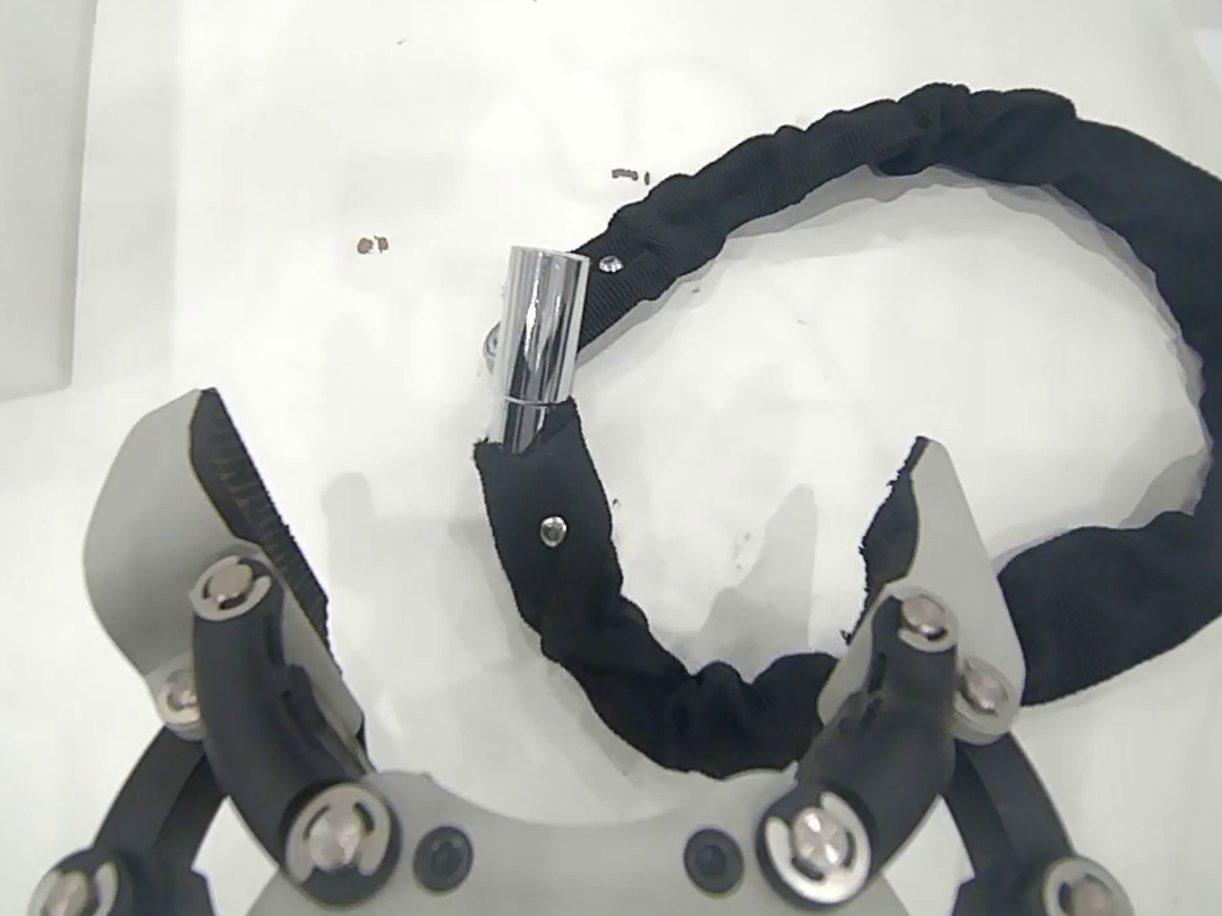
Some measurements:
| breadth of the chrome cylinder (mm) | 18 |
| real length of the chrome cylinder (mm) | 44 |
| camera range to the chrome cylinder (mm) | 139 |
